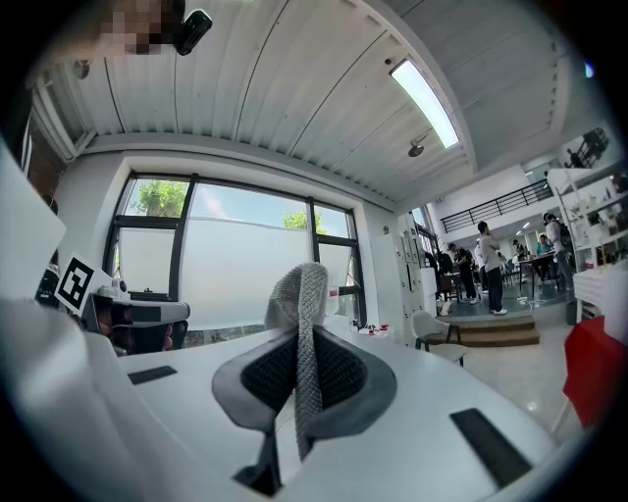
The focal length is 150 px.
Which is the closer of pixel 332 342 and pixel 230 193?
pixel 332 342

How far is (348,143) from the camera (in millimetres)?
1632

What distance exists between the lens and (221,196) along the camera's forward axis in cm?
167.1

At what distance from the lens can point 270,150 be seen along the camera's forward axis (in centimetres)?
166.5

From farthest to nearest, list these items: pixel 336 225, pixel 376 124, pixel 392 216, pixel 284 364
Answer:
1. pixel 392 216
2. pixel 336 225
3. pixel 376 124
4. pixel 284 364

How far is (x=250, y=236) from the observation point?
177.4 cm

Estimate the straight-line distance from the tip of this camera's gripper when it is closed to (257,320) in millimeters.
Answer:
1792

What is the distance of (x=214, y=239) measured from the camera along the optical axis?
5.033ft

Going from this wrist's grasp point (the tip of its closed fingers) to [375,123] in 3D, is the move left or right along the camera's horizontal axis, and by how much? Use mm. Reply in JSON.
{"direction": "right", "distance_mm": 763}

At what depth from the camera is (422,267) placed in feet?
7.921

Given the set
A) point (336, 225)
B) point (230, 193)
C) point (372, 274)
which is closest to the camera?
point (230, 193)

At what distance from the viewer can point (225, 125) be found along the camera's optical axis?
3.961 feet

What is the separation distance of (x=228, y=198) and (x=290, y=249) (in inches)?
42.38

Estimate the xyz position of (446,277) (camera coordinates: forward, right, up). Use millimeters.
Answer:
(2489, 2917, -493)

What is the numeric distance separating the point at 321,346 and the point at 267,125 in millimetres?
2004

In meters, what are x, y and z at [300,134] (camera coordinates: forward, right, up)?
(1.484, -0.110, 1.430)

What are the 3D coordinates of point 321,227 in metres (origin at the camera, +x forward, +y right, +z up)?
(2.429, 0.187, 0.446)

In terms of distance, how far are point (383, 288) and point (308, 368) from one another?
2365 millimetres

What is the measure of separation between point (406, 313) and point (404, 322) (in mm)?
133

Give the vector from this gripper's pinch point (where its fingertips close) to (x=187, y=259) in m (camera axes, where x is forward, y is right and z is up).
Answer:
(1.236, -1.310, 0.005)

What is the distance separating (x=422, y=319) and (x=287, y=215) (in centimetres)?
212.0

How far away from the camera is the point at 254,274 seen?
171.0 cm

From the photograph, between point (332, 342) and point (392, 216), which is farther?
point (392, 216)

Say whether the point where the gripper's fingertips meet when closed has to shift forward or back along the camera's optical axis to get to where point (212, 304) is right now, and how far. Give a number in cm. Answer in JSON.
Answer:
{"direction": "forward", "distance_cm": 128.4}

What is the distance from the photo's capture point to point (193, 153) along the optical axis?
124.4cm

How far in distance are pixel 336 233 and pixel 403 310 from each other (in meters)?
1.620
